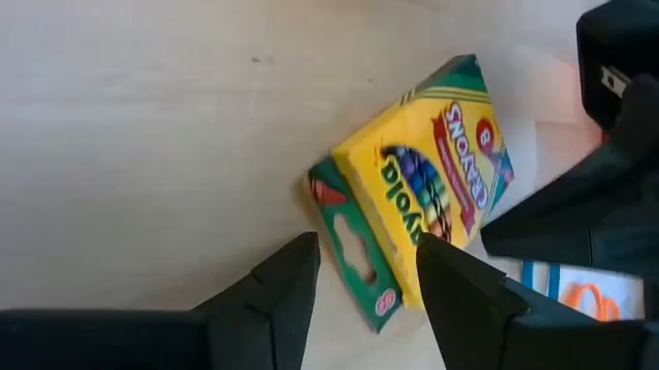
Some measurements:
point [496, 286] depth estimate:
69mm
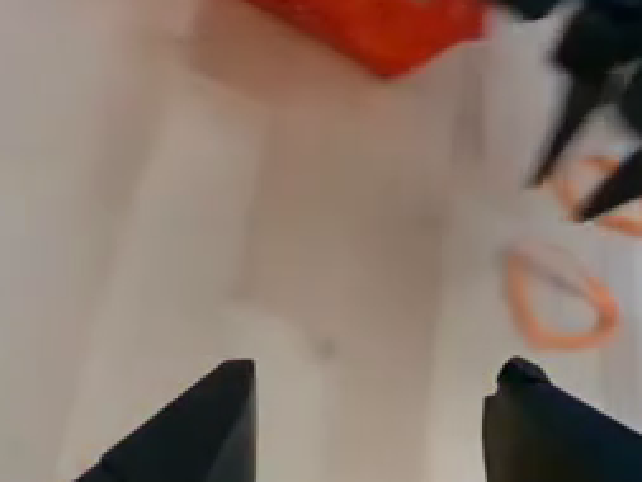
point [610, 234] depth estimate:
441mm
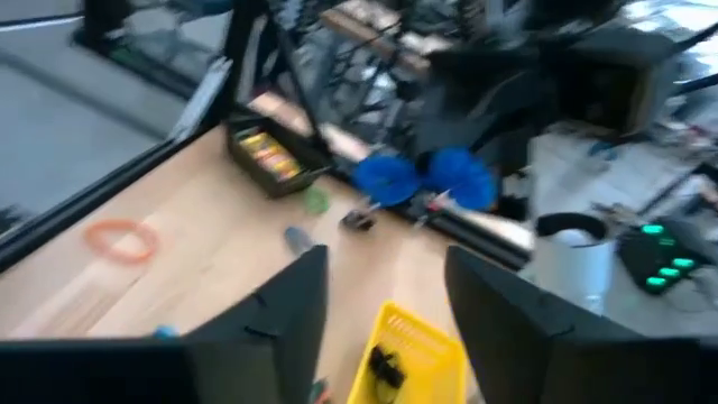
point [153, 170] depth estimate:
510mm
